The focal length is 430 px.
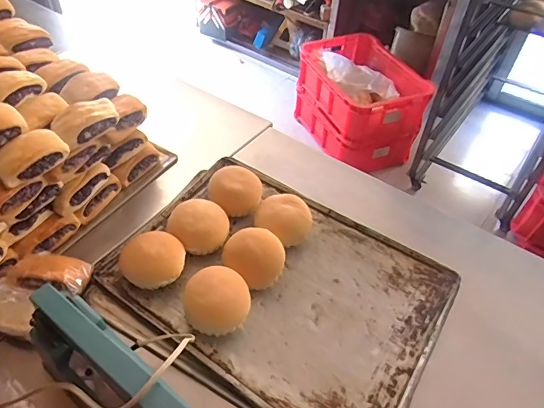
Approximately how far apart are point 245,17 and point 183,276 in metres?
2.163

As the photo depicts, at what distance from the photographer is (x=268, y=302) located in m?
0.636

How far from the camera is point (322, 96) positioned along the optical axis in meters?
1.846

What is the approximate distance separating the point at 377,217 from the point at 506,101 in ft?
6.647

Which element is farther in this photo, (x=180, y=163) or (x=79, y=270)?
(x=180, y=163)

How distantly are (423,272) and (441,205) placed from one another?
4.367 ft

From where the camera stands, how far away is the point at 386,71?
75.86 inches

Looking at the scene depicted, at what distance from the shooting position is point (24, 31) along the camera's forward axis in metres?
0.831

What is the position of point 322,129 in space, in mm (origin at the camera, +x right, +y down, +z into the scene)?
(212, -328, 1904)

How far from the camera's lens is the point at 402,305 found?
0.644 m

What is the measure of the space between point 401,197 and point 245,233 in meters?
0.319

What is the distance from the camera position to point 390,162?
1.944 m

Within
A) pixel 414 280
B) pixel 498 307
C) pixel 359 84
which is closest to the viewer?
pixel 414 280

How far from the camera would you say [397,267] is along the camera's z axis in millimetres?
687

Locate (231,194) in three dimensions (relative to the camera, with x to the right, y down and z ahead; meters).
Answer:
(-0.068, -0.016, 0.697)

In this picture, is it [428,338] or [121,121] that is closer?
[428,338]

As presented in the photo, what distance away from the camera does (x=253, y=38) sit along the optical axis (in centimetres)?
253.3

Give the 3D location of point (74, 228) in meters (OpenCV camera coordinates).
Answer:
(-0.329, 0.040, 0.695)

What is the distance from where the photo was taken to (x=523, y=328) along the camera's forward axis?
2.554ft

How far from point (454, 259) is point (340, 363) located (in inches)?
12.71

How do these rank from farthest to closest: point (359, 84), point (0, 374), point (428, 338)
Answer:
1. point (359, 84)
2. point (428, 338)
3. point (0, 374)

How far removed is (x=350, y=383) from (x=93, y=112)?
0.539 m

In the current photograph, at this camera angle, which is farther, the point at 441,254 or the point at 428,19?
the point at 428,19
